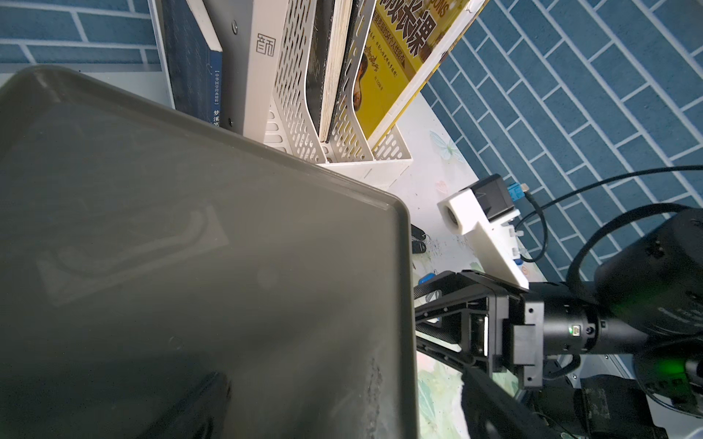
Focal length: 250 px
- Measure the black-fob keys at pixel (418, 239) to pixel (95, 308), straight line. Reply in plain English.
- My estimate is 0.444 m.
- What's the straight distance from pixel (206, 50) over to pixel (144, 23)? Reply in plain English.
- ~0.286 m
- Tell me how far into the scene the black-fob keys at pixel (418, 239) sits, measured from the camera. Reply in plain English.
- Depth: 0.468 m.
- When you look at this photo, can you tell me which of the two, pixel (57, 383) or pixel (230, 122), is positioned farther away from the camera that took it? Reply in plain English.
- Pixel (230, 122) lies farther out.
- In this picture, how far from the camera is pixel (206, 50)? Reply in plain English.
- 0.193 m or so.
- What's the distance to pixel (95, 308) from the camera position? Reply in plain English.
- I'd estimate 0.092 m.
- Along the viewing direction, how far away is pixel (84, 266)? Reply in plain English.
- Its depth is about 0.096 m.
